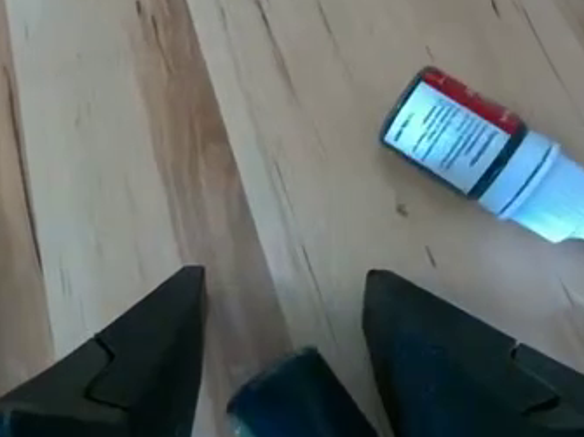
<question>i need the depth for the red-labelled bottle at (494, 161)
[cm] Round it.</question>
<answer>Somewhere near 10 cm.</answer>
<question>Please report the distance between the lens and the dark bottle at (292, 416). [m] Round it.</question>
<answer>Looks like 0.09 m.</answer>
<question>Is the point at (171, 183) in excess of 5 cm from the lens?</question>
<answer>yes</answer>
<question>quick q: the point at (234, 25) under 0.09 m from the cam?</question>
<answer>no</answer>
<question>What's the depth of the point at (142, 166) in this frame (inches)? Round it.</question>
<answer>Estimated at 4 in.</answer>
